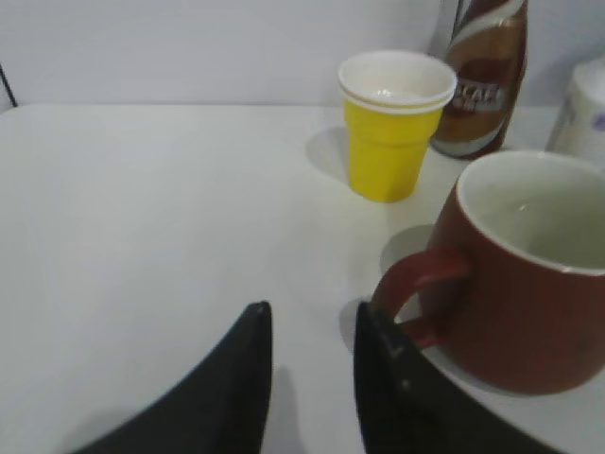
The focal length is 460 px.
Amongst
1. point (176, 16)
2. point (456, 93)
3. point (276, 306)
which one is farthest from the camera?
point (176, 16)

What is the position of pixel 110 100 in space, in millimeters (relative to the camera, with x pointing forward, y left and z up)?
(431, 177, 102)

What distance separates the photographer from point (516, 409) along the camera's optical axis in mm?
210

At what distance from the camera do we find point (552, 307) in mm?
171

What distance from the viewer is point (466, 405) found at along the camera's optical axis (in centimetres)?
7.4

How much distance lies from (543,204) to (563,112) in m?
0.087

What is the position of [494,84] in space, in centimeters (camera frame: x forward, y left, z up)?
(32.1, -13.2, 8.7)

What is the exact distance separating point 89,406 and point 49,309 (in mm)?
67

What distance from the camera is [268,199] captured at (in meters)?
0.325

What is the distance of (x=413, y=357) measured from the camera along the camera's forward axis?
0.089 meters

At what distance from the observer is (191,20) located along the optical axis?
1.258ft

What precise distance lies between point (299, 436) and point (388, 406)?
0.136 meters

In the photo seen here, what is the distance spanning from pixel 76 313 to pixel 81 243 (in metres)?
0.056

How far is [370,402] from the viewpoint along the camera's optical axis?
9.9 cm

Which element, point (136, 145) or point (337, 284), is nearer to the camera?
point (337, 284)

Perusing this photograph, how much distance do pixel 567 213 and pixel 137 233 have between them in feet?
0.799

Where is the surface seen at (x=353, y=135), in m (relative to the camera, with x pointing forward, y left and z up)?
(0.302, -0.033, 0.049)

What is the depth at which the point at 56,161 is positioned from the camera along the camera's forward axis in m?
0.359

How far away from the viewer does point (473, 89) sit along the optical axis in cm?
32.7

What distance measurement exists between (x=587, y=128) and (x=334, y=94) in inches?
8.70

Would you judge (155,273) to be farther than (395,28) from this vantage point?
No

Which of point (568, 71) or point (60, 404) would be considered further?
point (568, 71)

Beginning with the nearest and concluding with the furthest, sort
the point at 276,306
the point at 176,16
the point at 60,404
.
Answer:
the point at 60,404, the point at 276,306, the point at 176,16
